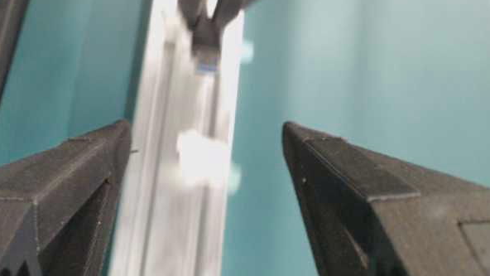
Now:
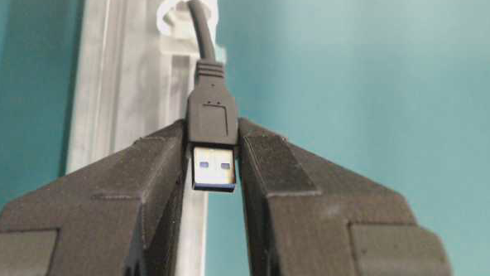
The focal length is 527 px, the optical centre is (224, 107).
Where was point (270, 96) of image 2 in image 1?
[274, 212]
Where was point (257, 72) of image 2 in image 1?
[265, 191]
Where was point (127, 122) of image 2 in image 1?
[161, 231]
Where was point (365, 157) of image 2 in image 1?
hidden
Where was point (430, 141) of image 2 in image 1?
hidden
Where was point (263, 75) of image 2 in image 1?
[269, 194]
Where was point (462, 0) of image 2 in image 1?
[434, 137]
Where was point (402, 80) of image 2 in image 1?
hidden
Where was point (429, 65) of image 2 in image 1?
hidden
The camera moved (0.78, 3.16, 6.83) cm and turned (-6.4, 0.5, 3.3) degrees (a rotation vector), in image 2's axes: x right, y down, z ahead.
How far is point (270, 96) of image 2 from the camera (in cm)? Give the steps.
In image 1: (274, 212)
Lens distortion: small
Without the rotation = (274, 212) rotated by (6.4, -0.5, -3.3) degrees = (273, 149)
Parallax in y = 149 − 96 = 53 px
Pixels from centre = 149 − 107 = 42 px
Depth = (focal length × move down − pixels from centre × move ahead) / parallax = (527 × 3.16 − 42 × 6.83) / 53 = (1665.32 − 286.86) / 53 = 1378.46 / 53 = 26.0 cm
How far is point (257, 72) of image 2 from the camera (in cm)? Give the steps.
In image 1: (265, 191)
Lens distortion: small
Without the rotation = (265, 191) rotated by (6.4, -0.5, -3.3) degrees = (263, 129)
Parallax in y = 129 − 72 = 57 px
Pixels from centre = 129 − 107 = 22 px
Depth = (focal length × move down − pixels from centre × move ahead) / parallax = (527 × 3.16 − 22 × 6.83) / 57 = (1665.32 − 150.26) / 57 = 1515.06 / 57 = 26.6 cm
